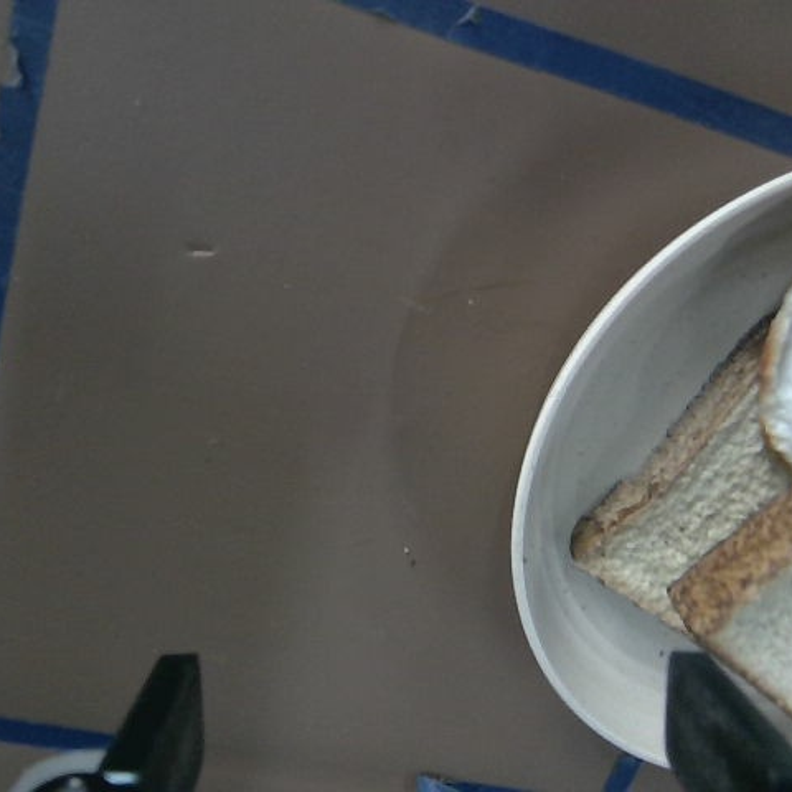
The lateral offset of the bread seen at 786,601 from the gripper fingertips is 101 mm to the right.
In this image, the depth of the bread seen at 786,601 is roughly 208 mm.
